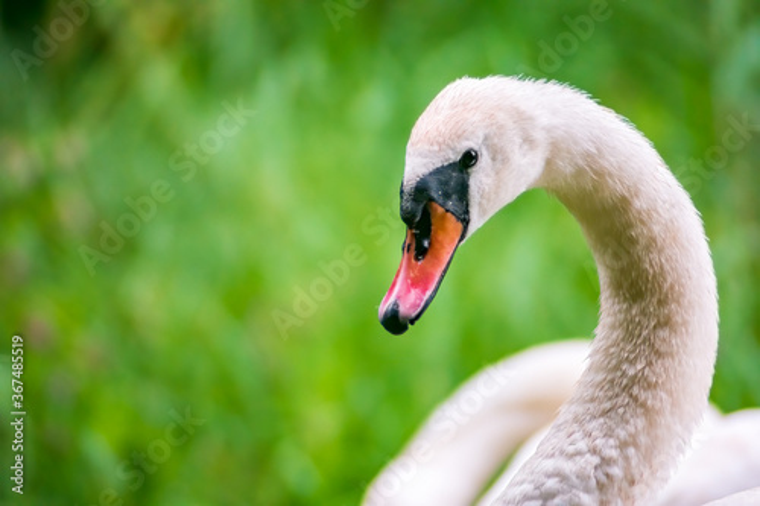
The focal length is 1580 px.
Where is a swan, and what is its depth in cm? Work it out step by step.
Position in the image: (628, 259)
Edges: (482, 79), (668, 477)
Size in the image = sqrt((668 - 482)^2 + (477 - 79)^2) = 439 px
True size ≈ 25.0 cm
Depth = focal length * true size / size in the image = 1580 * 25.0 / 439 = 90.0 cm
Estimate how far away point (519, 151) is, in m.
0.87
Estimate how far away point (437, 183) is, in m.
0.85
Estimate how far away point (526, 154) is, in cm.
87.7
